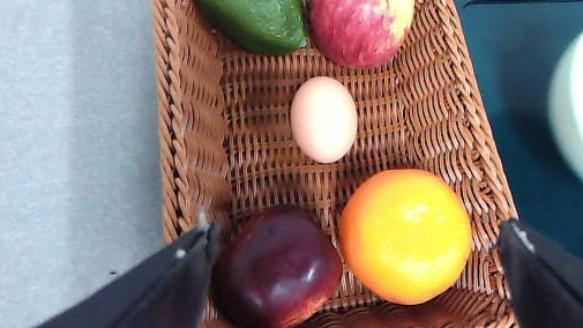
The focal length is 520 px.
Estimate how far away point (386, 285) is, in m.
0.288
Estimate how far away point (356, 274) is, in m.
0.300
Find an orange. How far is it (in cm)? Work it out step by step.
Location: (403, 225)
Edge pixels: (359, 188), (453, 282)
Size in pixels = √((453 − 359)² + (282 − 188)²) = 133 px
Physical size ≈ 7.4 cm
Depth = focal length × physical size ÷ size in pixels = 520 × 7.4 ÷ 133 = 28.9 cm
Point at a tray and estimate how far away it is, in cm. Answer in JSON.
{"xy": [518, 29], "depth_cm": 45.0}
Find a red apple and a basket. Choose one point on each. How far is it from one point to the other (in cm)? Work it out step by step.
Red apple: pixel (363, 4), depth ≈ 32.8 cm
Basket: pixel (234, 163), depth ≈ 34.2 cm
Offset across the image ≈ 13.1 cm
Depth offset = 34.2 − 32.8 = 1.4 cm
Straight-line distance = √(offset across the image² + depth offset²) = √(13.1² + 1.4²) = 13.2 cm
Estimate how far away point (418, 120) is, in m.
0.374
